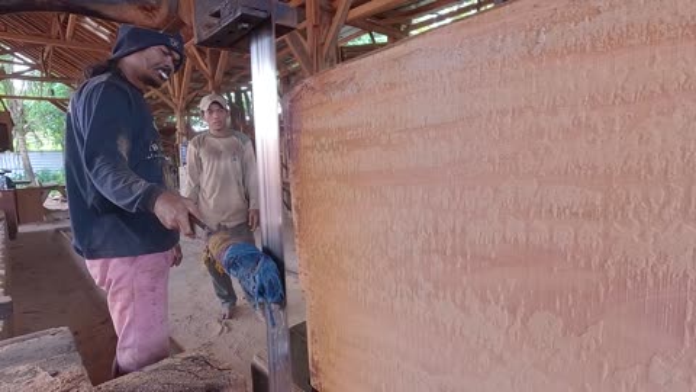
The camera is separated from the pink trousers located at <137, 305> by 6.6 feet.
